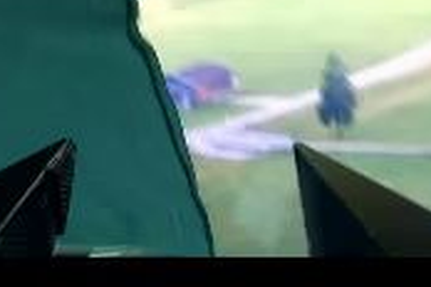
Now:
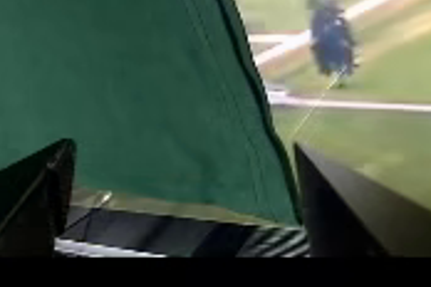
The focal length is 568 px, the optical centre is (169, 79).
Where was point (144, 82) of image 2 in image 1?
[79, 157]
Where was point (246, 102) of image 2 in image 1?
[175, 173]
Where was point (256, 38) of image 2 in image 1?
[190, 129]
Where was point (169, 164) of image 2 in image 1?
[96, 219]
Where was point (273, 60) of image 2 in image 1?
[203, 145]
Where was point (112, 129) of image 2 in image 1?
hidden
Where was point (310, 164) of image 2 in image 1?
on the gripper
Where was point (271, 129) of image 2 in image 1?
[195, 192]
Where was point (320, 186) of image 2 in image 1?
on the gripper
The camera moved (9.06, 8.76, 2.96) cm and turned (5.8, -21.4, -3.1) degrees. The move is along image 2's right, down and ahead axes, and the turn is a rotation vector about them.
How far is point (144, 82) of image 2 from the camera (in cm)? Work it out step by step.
In image 1: (79, 157)
Lens distortion: small
With the camera's turn undone = (79, 157) rotated by (-5.8, 21.4, 3.1) degrees = (288, 219)
Shift in x = 288 - 144 = 144 px
Pixels from centre = 288 - 169 = 119 px
Depth = (focal length * move right - pixels from centre * move ahead) / shift = (568 * 9.06 - 119 * 2.96) / 144 = (5146.08 - 352.24) / 144 = 4793.84 / 144 = 33.3 cm
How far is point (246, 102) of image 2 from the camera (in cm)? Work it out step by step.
In image 1: (175, 173)
Lens distortion: small
With the camera's turn undone = (175, 173) rotated by (-5.8, 21.4, 3.1) degrees = (394, 250)
Shift in x = 394 - 246 = 148 px
Pixels from centre = 394 - 169 = 225 px
Depth = (focal length * move right - pixels from centre * move ahead) / shift = (568 * 9.06 - 225 * 2.96) / 148 = (5146.08 - 666) / 148 = 4480.08 / 148 = 30.3 cm
